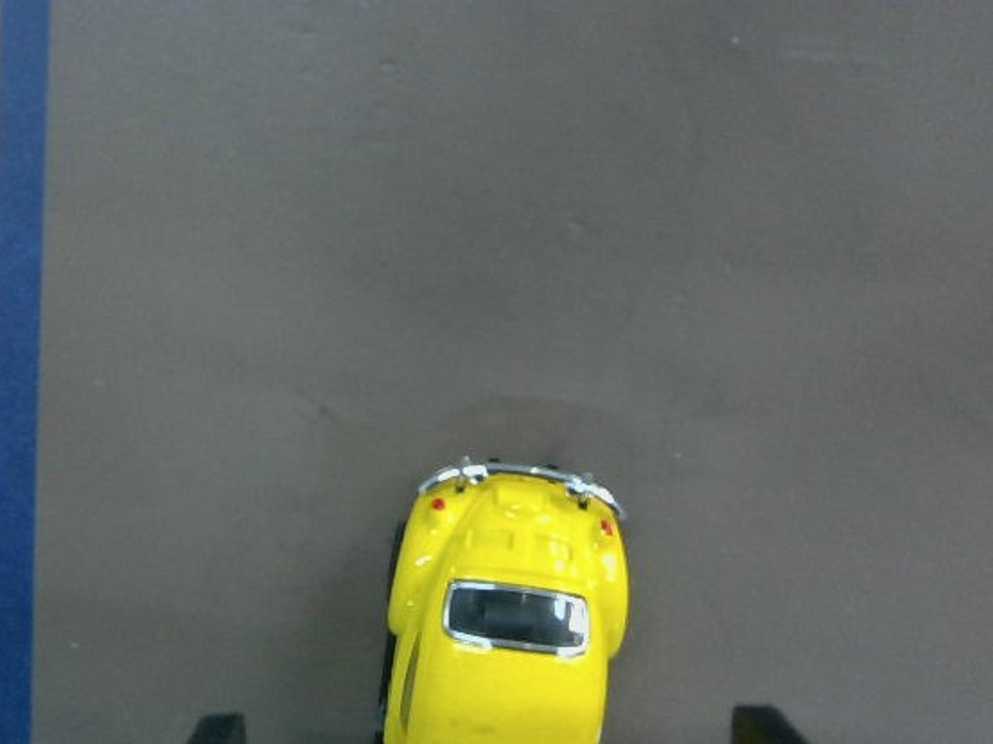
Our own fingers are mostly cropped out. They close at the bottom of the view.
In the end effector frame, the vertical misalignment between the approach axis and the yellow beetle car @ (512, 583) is 1.3 inches up.
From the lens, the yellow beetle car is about 6.0 inches away.
